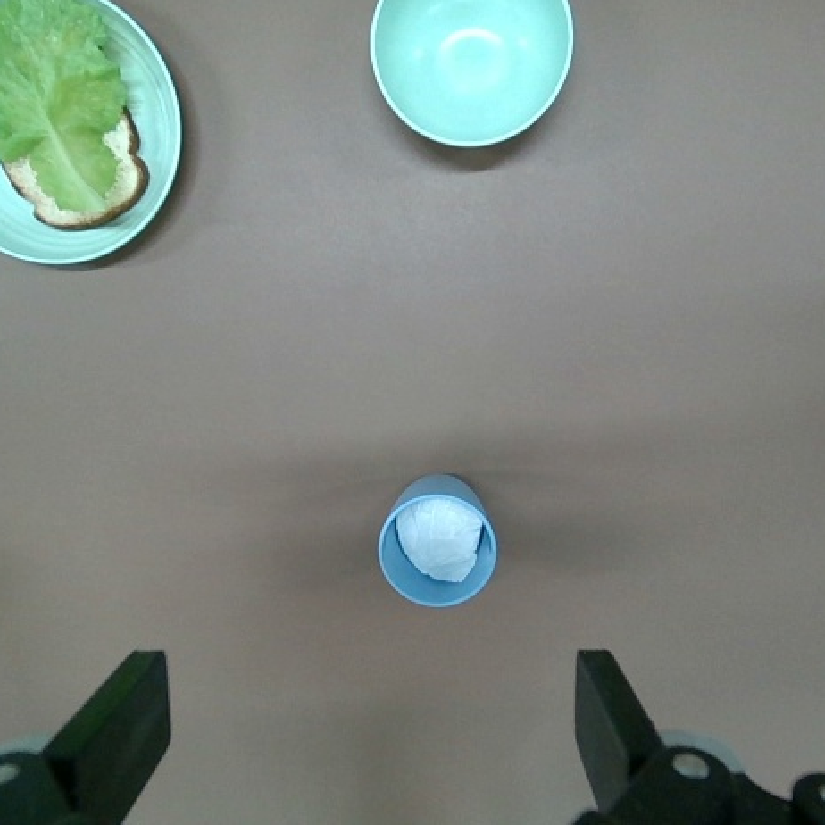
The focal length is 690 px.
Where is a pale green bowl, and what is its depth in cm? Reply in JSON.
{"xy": [470, 47], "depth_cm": 49.4}
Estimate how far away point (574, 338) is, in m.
0.532
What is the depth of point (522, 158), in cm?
51.1
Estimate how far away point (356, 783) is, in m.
0.602
